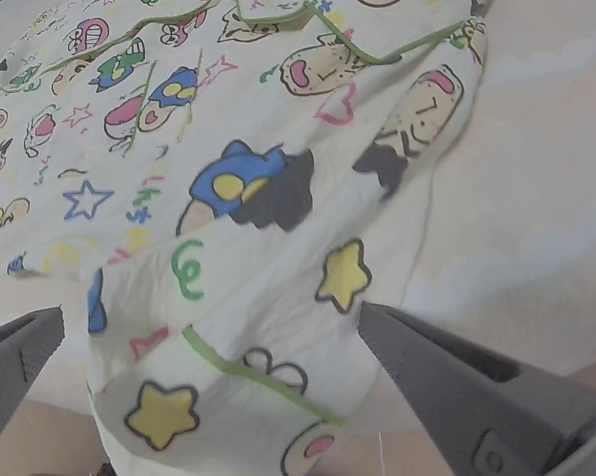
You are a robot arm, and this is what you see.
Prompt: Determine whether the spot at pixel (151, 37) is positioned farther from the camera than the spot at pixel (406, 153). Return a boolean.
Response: true

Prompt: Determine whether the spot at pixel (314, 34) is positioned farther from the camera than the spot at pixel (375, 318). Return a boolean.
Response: true

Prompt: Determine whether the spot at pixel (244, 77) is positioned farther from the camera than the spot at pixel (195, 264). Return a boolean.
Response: true

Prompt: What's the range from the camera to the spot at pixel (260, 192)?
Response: ~0.113 m

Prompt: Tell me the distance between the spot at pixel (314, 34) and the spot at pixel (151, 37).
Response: ~0.140 m

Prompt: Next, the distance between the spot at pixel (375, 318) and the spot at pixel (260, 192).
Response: ~0.057 m

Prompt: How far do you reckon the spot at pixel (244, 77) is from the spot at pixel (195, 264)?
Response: ~0.098 m

